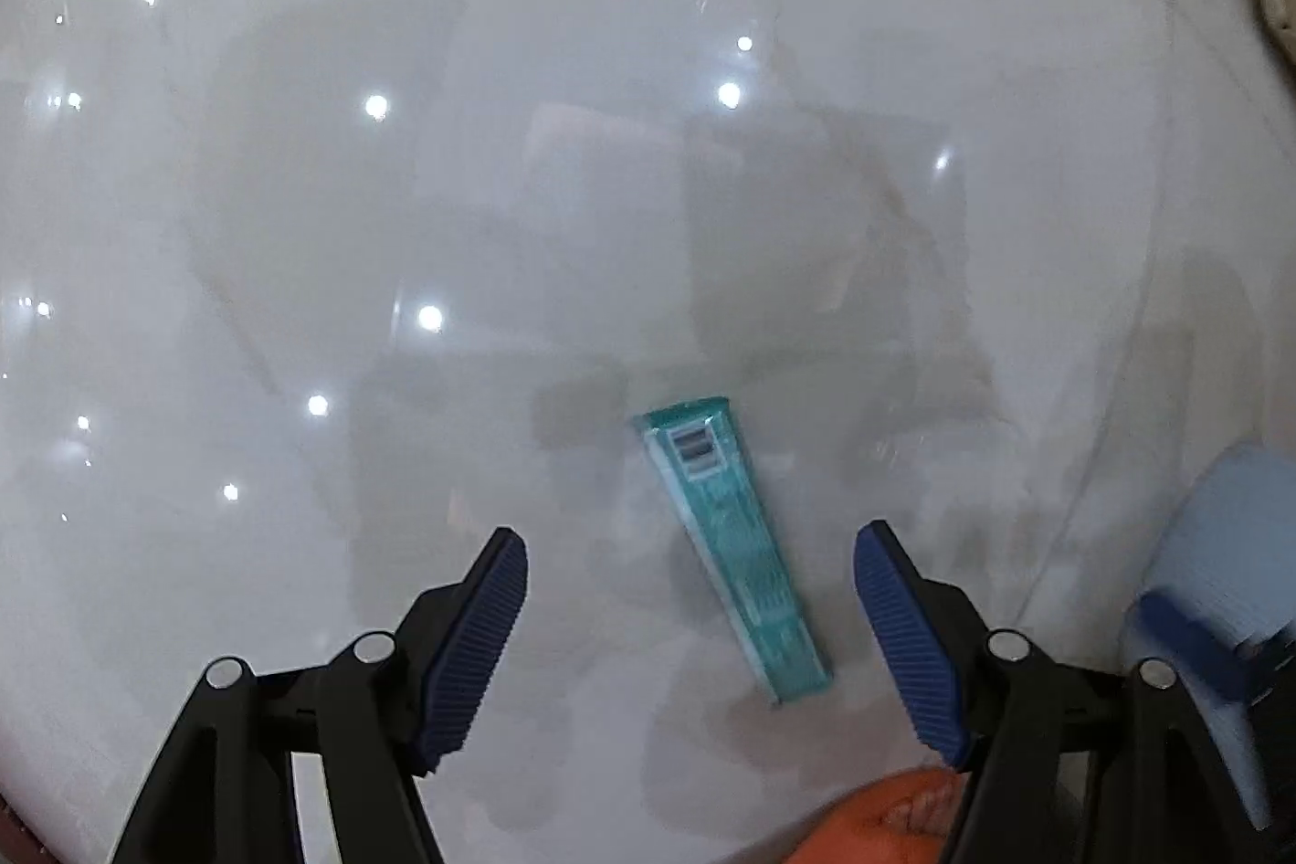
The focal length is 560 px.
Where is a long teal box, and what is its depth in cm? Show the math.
Location: (737, 544)
Edge pixels: (703, 563), (775, 536)
Apparent span = sqrt((775 - 703)**2 + (563 - 536)**2) = 77 px
Physical span ~ 2.7 cm
Depth = focal length * physical span / apparent span = 560 * 2.7 / 77 = 19.6 cm
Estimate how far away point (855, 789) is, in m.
0.253
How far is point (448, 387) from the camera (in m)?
0.165
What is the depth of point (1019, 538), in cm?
21.7
